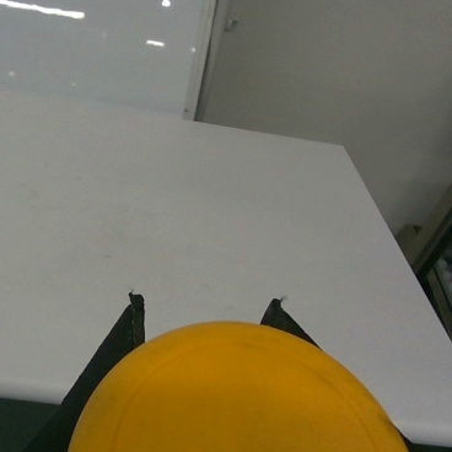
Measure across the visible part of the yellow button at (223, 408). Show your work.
True size ≈ 4.0 cm
Edges: (85, 408), (382, 408)
Size in the image = 382 - 85 = 297 px
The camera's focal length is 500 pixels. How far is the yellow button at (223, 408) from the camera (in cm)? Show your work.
Depth = focal length · true size / size in the image = 500 · 4.0 / 297 = 6.7 cm
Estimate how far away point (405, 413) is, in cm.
42.6
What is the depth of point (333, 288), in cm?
53.1
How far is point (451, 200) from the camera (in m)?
1.054
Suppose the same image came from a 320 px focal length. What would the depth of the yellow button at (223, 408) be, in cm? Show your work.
Depth = focal length · true size / size in the image = 320 · 4.0 / 297 = 4.3 cm
